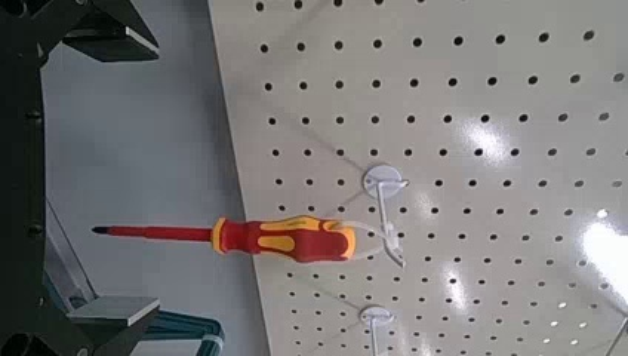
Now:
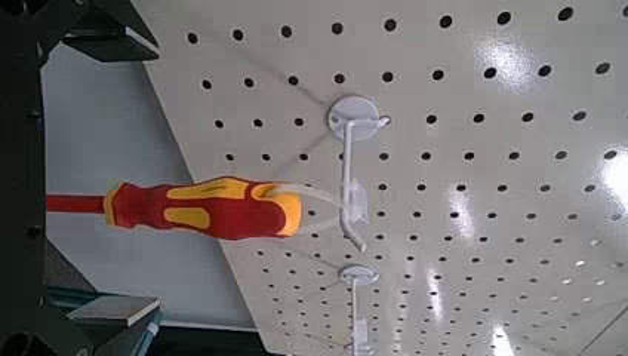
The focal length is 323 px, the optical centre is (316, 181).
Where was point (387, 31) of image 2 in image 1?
[408, 123]
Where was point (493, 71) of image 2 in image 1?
[481, 151]
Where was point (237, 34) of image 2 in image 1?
[305, 120]
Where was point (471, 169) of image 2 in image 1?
[469, 221]
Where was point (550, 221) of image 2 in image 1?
[533, 266]
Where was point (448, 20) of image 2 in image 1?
[449, 117]
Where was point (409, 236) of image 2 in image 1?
[421, 278]
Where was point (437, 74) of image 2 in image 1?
[442, 152]
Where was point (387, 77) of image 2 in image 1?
[407, 153]
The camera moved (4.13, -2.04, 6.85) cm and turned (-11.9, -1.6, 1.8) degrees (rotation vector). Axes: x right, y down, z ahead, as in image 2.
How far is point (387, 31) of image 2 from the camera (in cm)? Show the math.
Same point in image 1: (408, 123)
Lens distortion: small
Corrected for the turn = (408, 123) rotated by (11.9, 1.6, -1.8) degrees = (421, 46)
Disparity in x = 421 - 387 = 34 px
Pixels from centre = 421 - 316 = 105 px
Depth = (focal length * move right - pixels from centre * move ahead) / disparity = (323 * 4.13 - 105 * 6.85) / 34 = (1333.99 - 719.25) / 34 = 614.74 / 34 = 18.1 cm
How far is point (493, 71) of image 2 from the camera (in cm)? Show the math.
Same point in image 1: (481, 151)
Lens distortion: small
Corrected for the turn = (481, 151) rotated by (11.9, 1.6, -1.8) degrees = (498, 74)
Disparity in x = 498 - 493 = 5 px, too small to triangulate
Depth by eye ~ 18.2 cm
